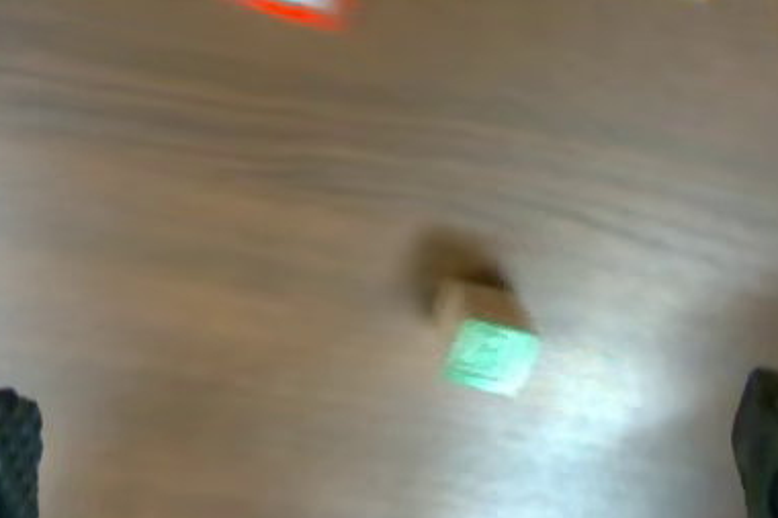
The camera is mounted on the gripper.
The span of the wooden block seen at [486, 326] from edge to edge is 3.8 centimetres.
The depth at the wooden block seen at [486, 326] is 26.0 centimetres.
